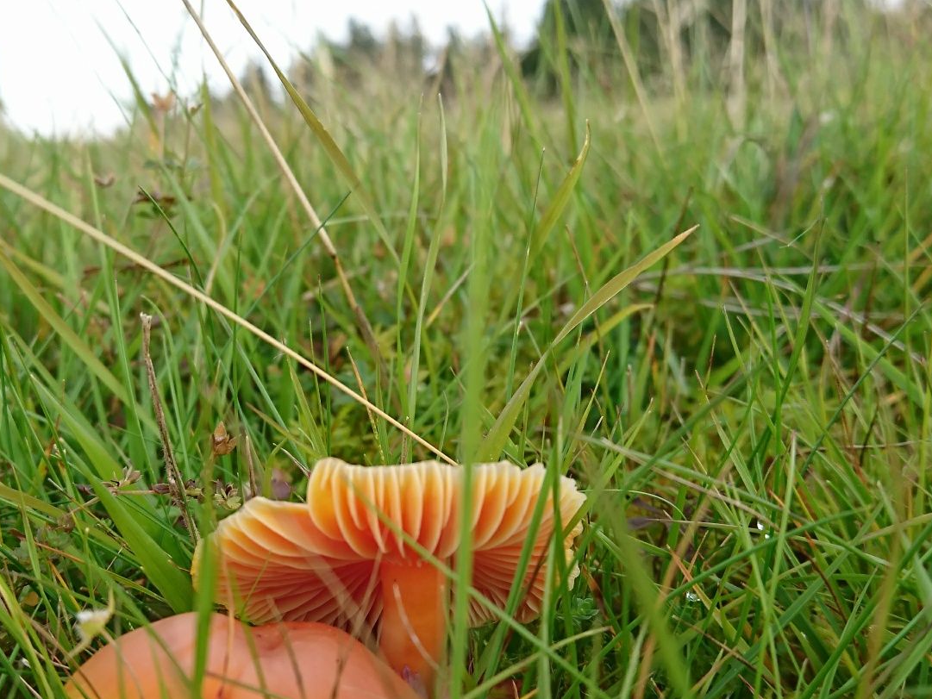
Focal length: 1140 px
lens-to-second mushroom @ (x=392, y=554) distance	16.5cm.
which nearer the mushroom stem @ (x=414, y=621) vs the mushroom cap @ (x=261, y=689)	The mushroom cap.
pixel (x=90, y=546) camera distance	17.8cm.
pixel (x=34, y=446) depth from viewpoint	19.7cm.
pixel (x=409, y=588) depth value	16.7cm.
